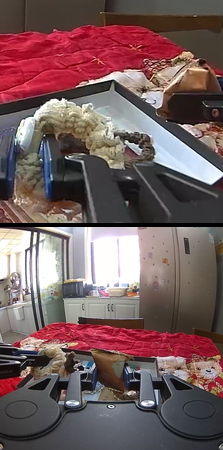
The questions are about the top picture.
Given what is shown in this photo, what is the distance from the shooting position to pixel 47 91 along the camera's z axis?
45.5 centimetres

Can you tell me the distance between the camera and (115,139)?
6.68 inches

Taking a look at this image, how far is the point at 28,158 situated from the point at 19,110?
23.0 centimetres

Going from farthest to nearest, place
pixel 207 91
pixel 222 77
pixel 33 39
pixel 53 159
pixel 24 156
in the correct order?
pixel 33 39 > pixel 222 77 > pixel 207 91 > pixel 24 156 > pixel 53 159

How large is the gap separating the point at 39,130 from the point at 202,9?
3.977 ft

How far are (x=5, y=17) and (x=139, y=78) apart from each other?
3.499 ft

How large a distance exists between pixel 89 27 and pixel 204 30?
1.367 feet

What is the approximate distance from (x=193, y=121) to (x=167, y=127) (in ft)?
0.575

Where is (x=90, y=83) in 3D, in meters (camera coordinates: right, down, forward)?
(-0.034, -0.046, 0.503)

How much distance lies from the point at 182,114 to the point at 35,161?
10.7 cm

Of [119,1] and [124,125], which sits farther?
[119,1]

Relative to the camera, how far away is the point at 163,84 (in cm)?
52.9

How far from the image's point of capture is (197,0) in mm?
1218

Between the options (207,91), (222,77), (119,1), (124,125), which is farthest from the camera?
(119,1)

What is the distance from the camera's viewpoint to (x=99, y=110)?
42.8 cm

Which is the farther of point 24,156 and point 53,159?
point 24,156

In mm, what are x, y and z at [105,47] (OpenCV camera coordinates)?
(-11, -129, 630)

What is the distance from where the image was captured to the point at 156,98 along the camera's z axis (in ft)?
1.597

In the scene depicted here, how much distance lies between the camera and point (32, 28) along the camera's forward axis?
145.7 cm

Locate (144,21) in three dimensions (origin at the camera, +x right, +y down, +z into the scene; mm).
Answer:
(108, -270, 936)

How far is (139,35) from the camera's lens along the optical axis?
27.93 inches

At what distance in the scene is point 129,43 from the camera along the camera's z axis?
668 mm

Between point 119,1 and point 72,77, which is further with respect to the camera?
point 119,1
